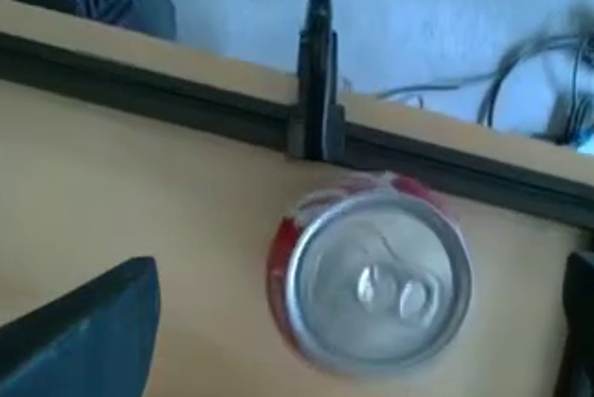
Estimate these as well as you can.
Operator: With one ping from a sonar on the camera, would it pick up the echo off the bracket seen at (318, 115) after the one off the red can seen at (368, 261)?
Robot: yes
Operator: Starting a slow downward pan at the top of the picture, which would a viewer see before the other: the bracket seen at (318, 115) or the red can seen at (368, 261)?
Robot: the bracket
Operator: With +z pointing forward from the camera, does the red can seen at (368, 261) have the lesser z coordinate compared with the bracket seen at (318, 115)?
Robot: yes
